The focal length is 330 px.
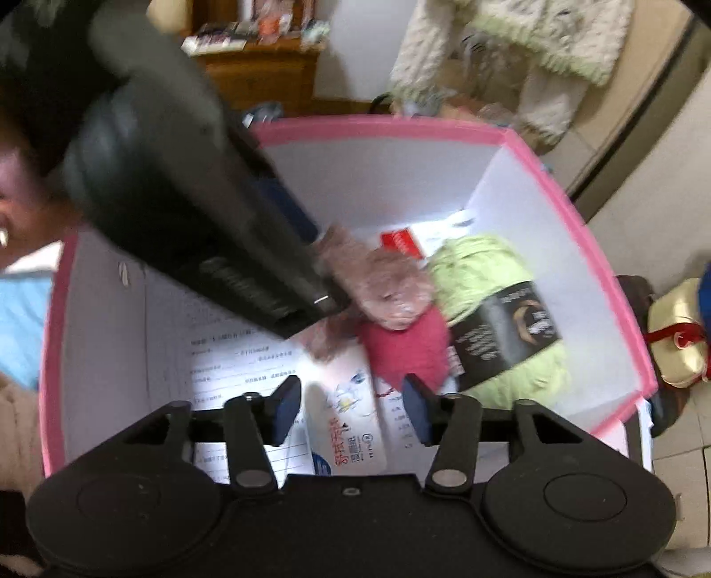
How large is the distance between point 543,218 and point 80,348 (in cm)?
28.2

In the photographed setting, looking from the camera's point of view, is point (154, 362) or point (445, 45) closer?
point (154, 362)

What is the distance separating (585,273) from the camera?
172 mm

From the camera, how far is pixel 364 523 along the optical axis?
46mm

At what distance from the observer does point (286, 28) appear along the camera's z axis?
29.59 inches

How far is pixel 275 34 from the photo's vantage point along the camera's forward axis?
738 millimetres

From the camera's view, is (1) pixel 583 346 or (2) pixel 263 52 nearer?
(1) pixel 583 346

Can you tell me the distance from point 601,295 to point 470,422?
0.495 ft

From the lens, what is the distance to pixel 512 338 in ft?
0.58

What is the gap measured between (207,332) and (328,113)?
144.8 cm

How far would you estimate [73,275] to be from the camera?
113 mm

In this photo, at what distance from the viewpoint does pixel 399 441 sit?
0.20m

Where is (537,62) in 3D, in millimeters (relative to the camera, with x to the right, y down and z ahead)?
(496, -654, 590)

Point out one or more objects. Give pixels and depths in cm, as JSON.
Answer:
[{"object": "box", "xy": [382, 127], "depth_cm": 18.1}, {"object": "white wipes pack", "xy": [351, 427], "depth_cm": 18.6}]

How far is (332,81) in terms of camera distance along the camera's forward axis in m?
1.21

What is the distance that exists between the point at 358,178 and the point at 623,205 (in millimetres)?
814

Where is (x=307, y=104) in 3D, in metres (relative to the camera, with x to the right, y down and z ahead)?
(-0.147, -0.681, 0.953)

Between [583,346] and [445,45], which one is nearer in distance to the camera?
[583,346]
